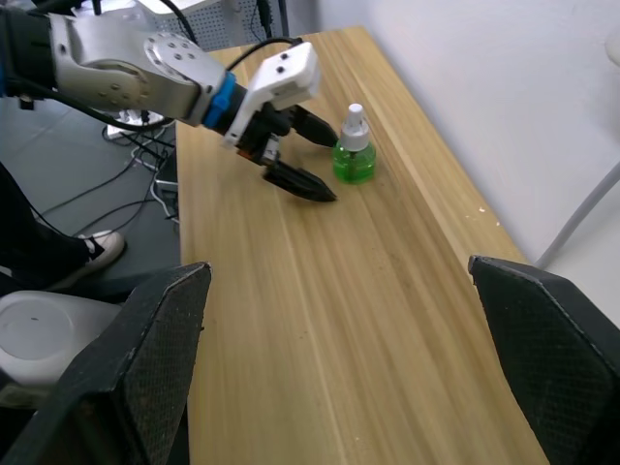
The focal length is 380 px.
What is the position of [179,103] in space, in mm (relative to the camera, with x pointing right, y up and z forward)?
(-105, 105, 304)

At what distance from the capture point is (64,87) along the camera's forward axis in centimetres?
26.7

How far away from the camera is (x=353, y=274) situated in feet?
1.05

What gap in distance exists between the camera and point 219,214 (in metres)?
0.36

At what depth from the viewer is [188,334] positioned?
0.08m

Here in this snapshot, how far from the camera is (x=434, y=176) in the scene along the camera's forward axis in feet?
1.27

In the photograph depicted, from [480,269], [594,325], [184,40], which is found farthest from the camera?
[184,40]

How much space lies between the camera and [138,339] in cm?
6.4

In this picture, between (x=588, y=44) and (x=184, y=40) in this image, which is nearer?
(x=588, y=44)

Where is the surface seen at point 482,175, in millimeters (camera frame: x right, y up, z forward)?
(176, 59, 383)

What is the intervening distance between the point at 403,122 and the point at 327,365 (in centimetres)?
29.6

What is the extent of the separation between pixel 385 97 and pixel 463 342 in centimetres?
31.6

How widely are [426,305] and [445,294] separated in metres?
0.02

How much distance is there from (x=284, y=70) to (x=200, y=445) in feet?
0.92

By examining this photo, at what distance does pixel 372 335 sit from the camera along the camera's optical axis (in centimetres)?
28.8

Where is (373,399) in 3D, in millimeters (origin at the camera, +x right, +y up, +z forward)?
(44, -114, 261)

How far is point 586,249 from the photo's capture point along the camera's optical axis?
271 mm

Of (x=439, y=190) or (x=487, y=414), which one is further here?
(x=439, y=190)

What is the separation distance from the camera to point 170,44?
0.979 feet

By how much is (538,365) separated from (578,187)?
247 mm

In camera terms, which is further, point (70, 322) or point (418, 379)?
point (70, 322)

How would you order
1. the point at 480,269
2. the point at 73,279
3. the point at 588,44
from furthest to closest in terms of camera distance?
the point at 73,279, the point at 588,44, the point at 480,269

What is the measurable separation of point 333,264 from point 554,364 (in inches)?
10.11
